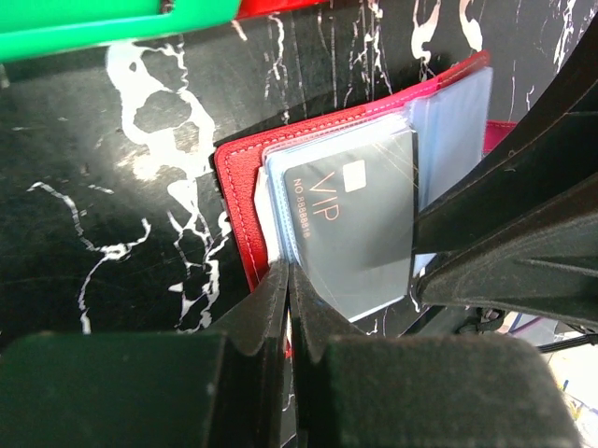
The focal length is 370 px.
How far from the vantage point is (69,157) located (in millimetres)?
93

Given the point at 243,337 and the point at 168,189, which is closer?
the point at 243,337

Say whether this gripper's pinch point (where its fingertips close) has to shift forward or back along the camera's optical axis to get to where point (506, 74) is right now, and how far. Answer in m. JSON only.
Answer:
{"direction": "forward", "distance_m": 0.080}

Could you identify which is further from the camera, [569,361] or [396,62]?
[569,361]

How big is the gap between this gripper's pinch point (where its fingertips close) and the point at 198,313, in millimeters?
38

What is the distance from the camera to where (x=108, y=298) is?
11.1cm

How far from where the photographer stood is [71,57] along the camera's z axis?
8.7 centimetres

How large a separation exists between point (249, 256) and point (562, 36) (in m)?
0.292

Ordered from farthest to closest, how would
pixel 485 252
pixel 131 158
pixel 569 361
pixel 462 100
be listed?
pixel 569 361 → pixel 462 100 → pixel 485 252 → pixel 131 158

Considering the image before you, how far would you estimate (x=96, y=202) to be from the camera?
101 millimetres

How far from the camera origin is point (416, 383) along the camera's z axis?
0.102ft

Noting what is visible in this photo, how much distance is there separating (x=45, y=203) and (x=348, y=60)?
115mm

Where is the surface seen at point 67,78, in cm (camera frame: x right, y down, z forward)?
(-5.5, -3.6, 8.8)

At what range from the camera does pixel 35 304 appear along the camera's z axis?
9.9cm

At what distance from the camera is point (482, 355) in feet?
0.108

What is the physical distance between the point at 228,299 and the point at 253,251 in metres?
0.022

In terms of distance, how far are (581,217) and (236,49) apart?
0.398 ft

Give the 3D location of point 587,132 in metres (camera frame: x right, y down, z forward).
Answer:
(0.112, -0.036, 0.138)

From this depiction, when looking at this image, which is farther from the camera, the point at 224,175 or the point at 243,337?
the point at 224,175

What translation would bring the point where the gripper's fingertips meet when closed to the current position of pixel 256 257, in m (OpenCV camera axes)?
(-0.012, -0.007, -0.010)

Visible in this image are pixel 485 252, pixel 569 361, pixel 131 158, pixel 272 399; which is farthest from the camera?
pixel 569 361

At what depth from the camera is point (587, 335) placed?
32.3 cm

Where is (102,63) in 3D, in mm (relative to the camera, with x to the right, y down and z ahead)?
(-48, -41, 92)

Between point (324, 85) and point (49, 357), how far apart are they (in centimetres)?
13.0

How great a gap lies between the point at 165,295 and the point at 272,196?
50 millimetres

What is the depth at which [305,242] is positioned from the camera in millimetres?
142

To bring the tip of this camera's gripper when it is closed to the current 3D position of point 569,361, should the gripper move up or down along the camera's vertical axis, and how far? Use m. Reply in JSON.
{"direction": "down", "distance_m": 0.238}
